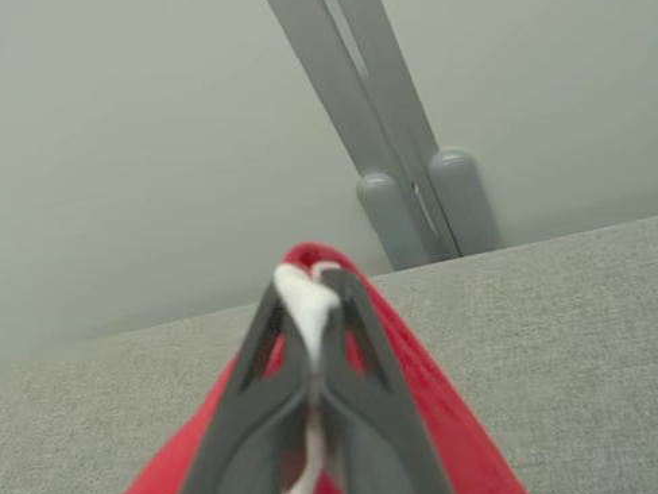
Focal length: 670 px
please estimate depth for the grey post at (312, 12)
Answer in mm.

That's 506 mm.

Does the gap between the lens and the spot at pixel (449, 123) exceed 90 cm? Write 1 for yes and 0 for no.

0

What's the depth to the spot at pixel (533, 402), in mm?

I'd say 242 mm.

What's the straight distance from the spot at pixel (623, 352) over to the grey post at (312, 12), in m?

Close to 0.360 m.

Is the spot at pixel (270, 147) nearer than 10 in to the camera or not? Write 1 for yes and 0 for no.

0

